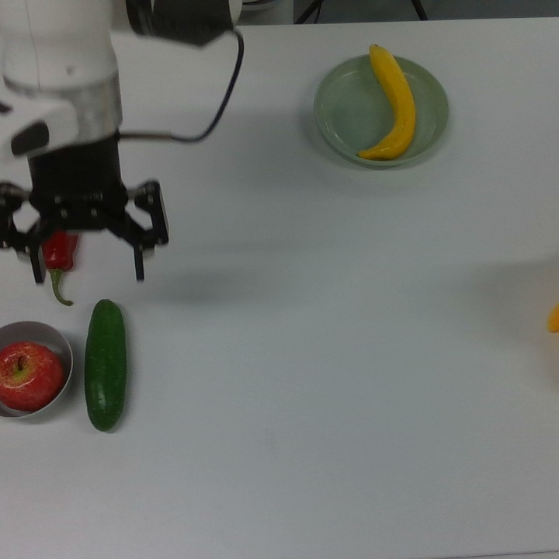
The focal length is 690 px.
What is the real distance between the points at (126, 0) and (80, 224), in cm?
20.0
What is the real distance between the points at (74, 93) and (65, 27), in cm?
5.0
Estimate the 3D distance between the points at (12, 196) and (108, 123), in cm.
12.5
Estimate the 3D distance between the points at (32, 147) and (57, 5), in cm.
10.4
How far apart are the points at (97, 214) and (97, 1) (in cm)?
19.0
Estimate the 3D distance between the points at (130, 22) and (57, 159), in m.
0.13
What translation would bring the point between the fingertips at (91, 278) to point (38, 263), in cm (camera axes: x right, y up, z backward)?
-4.1, 1.4, 3.0
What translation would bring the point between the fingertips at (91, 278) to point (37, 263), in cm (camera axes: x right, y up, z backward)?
-4.0, 1.4, 3.3
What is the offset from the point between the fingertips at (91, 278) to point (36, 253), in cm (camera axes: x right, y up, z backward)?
-4.1, 2.3, 3.6
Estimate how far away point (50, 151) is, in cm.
56.1
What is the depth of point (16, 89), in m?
0.52
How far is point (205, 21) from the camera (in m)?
0.56
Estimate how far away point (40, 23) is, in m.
0.48
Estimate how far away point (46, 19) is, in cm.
48.1
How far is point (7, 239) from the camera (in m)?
0.63
